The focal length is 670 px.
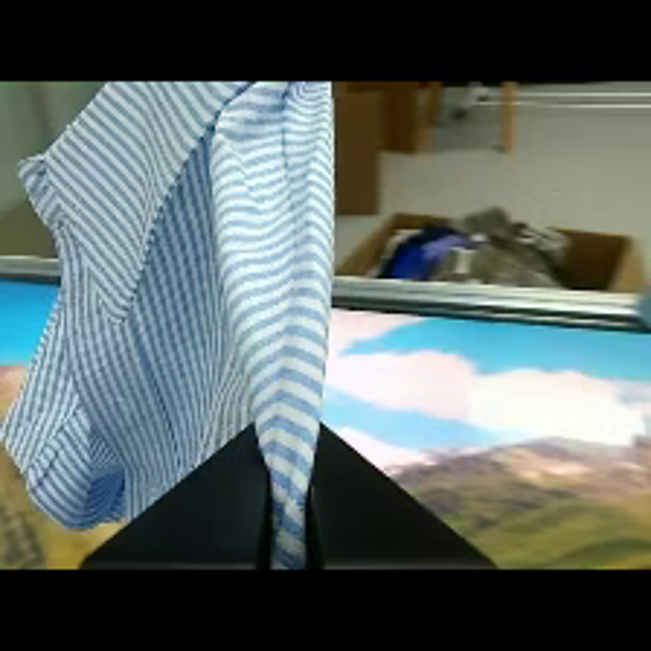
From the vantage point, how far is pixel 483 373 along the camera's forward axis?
0.750m

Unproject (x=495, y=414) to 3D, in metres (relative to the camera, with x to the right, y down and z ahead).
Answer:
(0.221, 0.055, 0.691)

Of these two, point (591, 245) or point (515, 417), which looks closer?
point (515, 417)

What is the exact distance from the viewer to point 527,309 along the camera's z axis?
831 mm

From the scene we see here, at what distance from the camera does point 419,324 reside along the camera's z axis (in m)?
0.850

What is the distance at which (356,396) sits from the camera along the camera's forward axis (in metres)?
0.736

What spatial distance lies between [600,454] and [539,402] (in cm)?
8.8

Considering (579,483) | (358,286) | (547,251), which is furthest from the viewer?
(547,251)

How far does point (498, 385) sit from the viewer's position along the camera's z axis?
0.729m

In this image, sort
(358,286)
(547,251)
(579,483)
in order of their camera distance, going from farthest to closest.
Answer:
(547,251) → (358,286) → (579,483)

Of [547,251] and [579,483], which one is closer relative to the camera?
[579,483]

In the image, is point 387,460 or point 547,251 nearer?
point 387,460

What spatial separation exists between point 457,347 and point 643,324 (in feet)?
0.714

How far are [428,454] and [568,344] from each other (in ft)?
0.854

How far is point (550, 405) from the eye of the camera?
2.295 ft

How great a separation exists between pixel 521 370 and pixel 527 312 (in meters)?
0.117

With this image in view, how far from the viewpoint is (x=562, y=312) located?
2.696 feet

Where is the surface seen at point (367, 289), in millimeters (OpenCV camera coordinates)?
(116, -98, 905)

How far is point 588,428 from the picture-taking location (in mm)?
667

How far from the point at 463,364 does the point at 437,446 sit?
14.7cm

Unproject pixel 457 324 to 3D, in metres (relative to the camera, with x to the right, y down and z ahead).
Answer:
(0.221, -0.047, 0.842)

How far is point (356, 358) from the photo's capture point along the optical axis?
2.613 feet

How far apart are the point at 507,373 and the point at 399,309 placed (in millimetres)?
187
